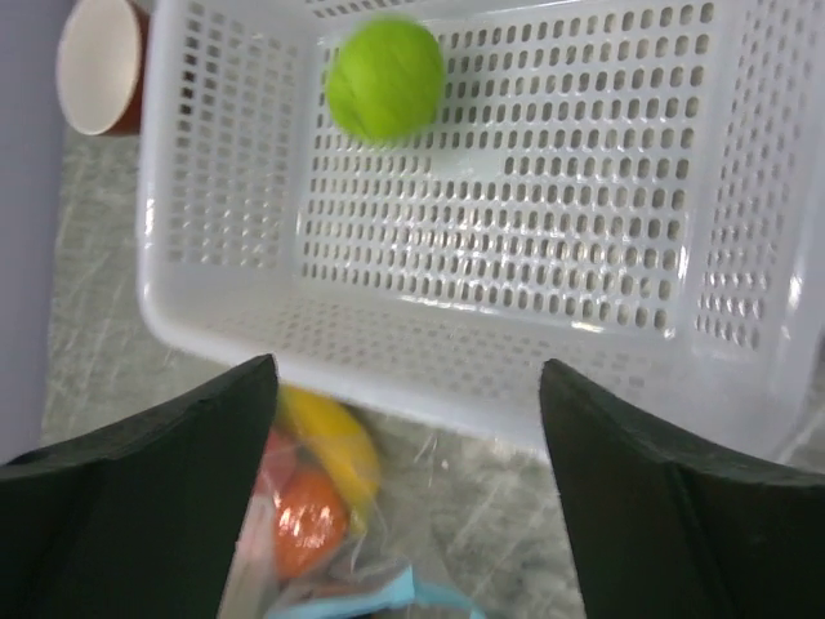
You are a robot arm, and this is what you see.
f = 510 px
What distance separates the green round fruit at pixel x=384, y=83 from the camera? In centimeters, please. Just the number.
28.2

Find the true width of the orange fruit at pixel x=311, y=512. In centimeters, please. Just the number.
4.8

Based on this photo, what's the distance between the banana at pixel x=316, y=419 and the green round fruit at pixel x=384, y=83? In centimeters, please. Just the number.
22.2

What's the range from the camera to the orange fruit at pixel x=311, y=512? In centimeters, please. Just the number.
33.1

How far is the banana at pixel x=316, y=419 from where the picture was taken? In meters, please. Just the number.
0.352

